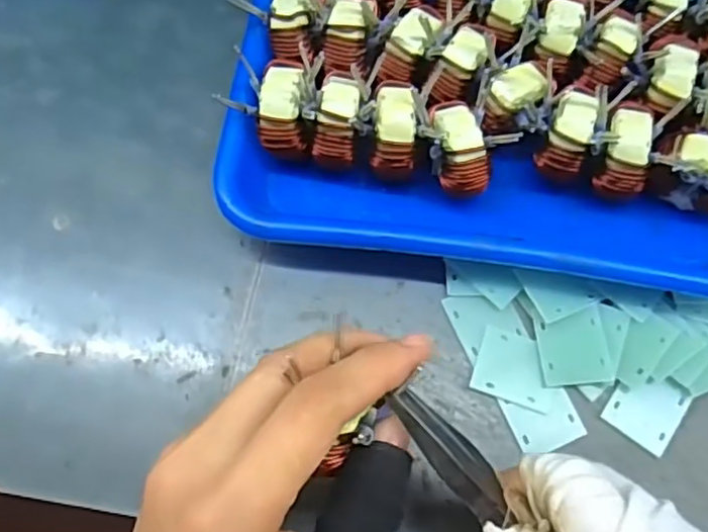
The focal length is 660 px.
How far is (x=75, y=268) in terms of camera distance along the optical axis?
0.303 meters

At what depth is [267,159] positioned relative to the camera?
0.978 feet

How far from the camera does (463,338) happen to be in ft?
0.955

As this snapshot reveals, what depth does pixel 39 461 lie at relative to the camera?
0.277m

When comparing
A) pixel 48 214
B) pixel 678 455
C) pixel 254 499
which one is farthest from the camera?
pixel 48 214

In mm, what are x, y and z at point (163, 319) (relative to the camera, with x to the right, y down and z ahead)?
(-84, 23, 294)

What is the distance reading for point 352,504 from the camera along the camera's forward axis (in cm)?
20.2

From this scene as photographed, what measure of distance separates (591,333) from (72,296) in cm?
23.0

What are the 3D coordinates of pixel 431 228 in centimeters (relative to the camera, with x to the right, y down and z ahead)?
(3.5, -1.7, 29.8)

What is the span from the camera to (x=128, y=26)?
0.344m

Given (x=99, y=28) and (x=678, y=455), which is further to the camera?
(x=99, y=28)

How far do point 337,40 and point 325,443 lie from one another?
192mm

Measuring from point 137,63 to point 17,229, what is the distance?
0.101 m

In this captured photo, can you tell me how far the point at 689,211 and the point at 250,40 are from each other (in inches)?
8.64

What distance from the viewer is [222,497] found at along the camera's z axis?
6.82 inches

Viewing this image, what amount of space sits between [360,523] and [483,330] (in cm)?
11.7

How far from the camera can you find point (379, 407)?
0.212m

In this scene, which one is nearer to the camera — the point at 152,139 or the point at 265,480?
the point at 265,480

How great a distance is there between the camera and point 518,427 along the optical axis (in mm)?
277

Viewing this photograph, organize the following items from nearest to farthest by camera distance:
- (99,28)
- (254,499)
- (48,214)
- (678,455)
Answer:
(254,499)
(678,455)
(48,214)
(99,28)

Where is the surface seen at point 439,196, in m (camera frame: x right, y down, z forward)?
(0.041, -0.033, 0.312)

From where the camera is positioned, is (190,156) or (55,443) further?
(190,156)

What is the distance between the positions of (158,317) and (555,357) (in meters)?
0.174
